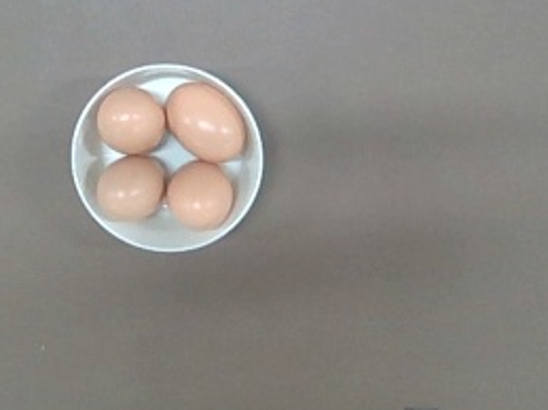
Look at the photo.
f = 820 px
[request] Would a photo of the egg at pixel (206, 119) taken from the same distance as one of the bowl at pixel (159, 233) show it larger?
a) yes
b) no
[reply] b) no
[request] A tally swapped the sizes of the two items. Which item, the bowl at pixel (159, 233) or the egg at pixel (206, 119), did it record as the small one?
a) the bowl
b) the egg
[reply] a) the bowl
